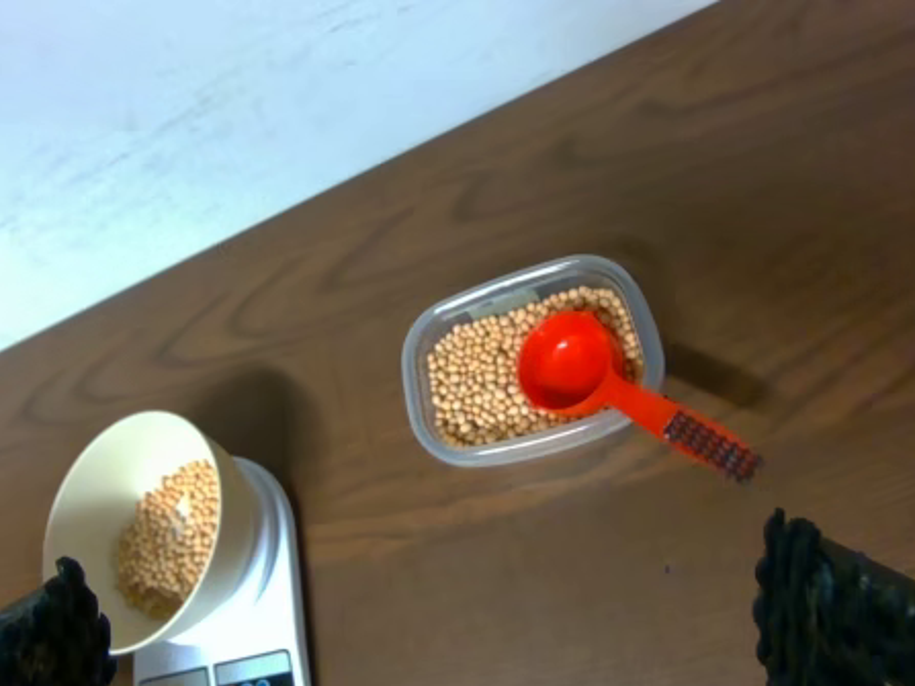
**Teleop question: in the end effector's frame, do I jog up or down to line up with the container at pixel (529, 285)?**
down

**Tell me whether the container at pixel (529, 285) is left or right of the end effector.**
right

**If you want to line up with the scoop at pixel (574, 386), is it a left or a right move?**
right

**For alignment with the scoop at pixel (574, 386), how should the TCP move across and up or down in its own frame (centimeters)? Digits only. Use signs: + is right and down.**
10.1, 11.0

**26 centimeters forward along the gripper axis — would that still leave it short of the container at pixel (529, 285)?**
Yes

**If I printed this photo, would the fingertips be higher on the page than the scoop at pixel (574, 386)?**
No

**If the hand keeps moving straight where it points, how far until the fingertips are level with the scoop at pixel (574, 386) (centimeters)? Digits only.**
29.6

